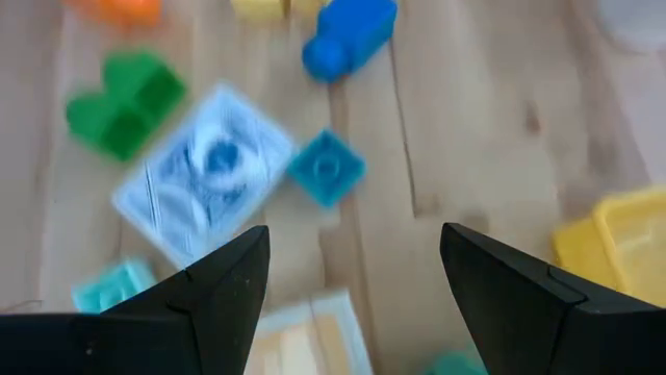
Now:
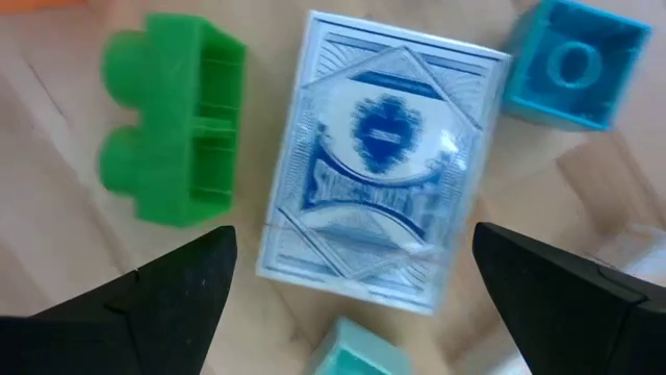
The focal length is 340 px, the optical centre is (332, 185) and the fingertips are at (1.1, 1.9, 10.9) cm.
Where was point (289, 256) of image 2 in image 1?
[135, 203]
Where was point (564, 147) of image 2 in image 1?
[326, 222]
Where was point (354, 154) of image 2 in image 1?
[200, 162]
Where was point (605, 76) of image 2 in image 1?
[341, 174]
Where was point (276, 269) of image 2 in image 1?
[124, 208]
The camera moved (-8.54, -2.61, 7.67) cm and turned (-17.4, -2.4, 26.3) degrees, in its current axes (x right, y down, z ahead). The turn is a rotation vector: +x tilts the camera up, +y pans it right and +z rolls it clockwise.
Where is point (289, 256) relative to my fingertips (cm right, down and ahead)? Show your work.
In image 1: (135, 203)
Lens distortion: small
Corrected for the turn = (135, 203) rotated by (17.4, 2.4, -26.3) degrees = (159, 184)
Shift in x = 159 - 289 = -130 px
Pixels from centre = 159 - 332 = -173 px
Depth = (focal length * move right - pixels from centre * move ahead) / shift = (340 * (-8.54) - (-173) * 7.67) / (-130) = (-2903.6 - (-1326.91)) / (-130) = -1576.69 / (-130) = 12.1 cm
Right of the camera = (x - centre x) * depth / focal length = (289 - 332) * 12.1 / 340 = -1.5 cm
Down from the camera = (y - centre y) * depth / focal length = (256 - 185) * 12.1 / 340 = 2.5 cm
Offset = (right, down, depth) - fingertips = (-1.5, 2.5, 12.1) - (1.1, 1.9, 10.9) = (-2.6, 0.6, 1.2) cm
Between the fingers? maybe
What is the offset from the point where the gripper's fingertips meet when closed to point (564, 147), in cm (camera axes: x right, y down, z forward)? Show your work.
In image 1: (326, 222)
Lens distortion: small
Corrected for the turn = (326, 222) rotated by (17.4, 2.4, -26.3) degrees = (333, 117)
Shift in x = 333 - 564 = -231 px
Pixels from centre = 333 - 332 = 1 px
Depth = (focal length * move right - pixels from centre * move ahead) / shift = (340 * (-8.54) - 1 * 7.67) / (-231) = (-2903.6 - 7.67) / (-231) = -2911.27 / (-231) = 12.6 cm
Right of the camera = (x - centre x) * depth / focal length = (564 - 332) * 12.6 / 340 = 8.6 cm
Down from the camera = (y - centre y) * depth / focal length = (147 - 185) * 12.6 / 340 = -1.4 cm
Offset = (right, down, depth) - fingertips = (8.6, -1.4, 12.6) - (1.1, 1.9, 10.9) = (7.5, -3.3, 1.7) cm
Between the fingers? no
